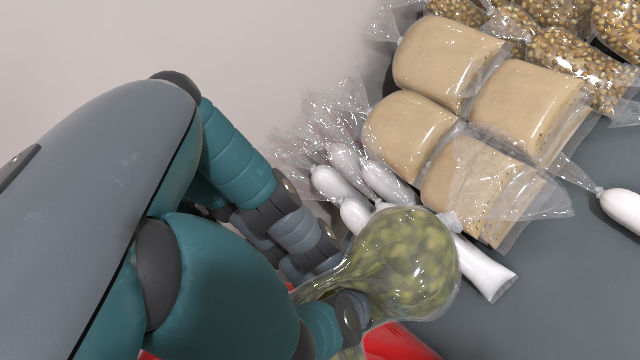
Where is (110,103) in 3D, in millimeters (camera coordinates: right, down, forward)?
(-47, -17, 115)

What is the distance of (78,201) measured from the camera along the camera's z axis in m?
0.088

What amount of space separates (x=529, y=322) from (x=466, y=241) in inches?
3.36

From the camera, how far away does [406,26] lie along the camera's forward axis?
1.768ft

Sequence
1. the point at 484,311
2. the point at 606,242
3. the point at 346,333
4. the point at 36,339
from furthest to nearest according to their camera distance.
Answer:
the point at 484,311, the point at 606,242, the point at 346,333, the point at 36,339

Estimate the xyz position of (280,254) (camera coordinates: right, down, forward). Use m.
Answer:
(-0.015, 0.028, 0.192)

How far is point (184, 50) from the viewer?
38.5 centimetres

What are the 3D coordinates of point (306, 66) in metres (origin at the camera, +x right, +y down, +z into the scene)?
(-0.013, -0.105, 0.472)

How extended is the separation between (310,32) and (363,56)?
0.260 feet

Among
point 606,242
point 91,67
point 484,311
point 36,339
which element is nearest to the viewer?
point 36,339

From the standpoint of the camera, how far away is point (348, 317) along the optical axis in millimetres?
158

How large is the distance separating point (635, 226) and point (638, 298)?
0.187ft

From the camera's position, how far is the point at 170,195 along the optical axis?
0.108m

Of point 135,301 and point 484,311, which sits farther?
point 484,311

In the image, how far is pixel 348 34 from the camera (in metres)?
0.489

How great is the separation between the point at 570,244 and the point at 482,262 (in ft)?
0.246

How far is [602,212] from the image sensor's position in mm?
433

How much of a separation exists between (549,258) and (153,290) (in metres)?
0.424

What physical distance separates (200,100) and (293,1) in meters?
0.315

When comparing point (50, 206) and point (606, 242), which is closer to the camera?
point (50, 206)

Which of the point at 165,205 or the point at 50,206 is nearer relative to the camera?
the point at 50,206

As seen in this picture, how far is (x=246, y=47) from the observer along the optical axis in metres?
0.420

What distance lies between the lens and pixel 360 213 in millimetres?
494
